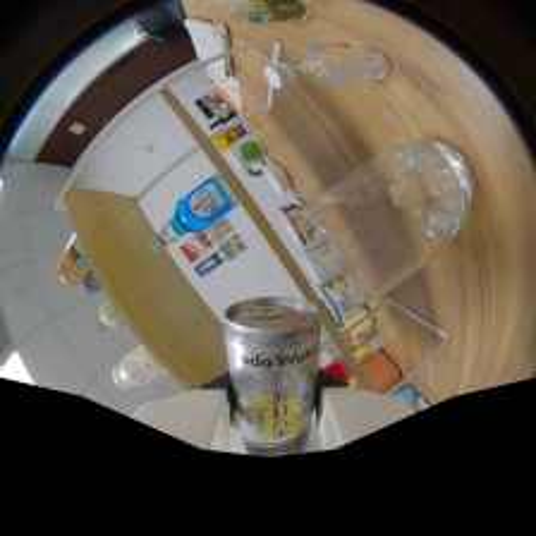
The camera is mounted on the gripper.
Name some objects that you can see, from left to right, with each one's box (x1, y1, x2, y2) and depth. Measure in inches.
1. clear plastic bottle: [112, 345, 168, 390]; 8.1 in
2. blue bottle: [151, 175, 239, 251]; 6.8 in
3. clear plastic bottle: [294, 141, 474, 304]; 3.0 in
4. brown box: [361, 349, 402, 392]; 24.6 in

